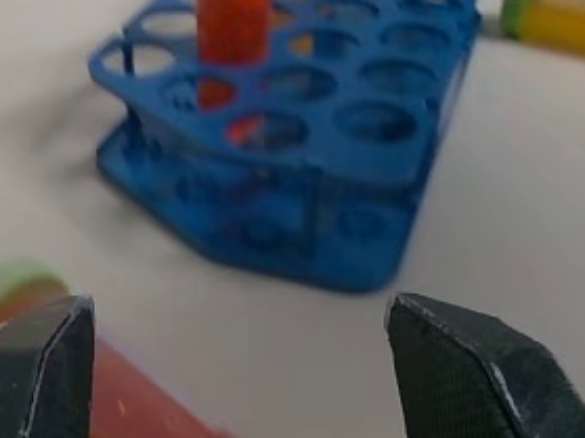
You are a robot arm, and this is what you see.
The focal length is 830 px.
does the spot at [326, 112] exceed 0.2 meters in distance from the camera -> yes
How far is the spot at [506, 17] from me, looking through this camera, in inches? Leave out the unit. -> 17
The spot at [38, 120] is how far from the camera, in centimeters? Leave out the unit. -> 35
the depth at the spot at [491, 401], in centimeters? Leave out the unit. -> 7
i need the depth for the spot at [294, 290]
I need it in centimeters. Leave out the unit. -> 27
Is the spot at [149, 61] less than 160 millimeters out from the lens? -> no
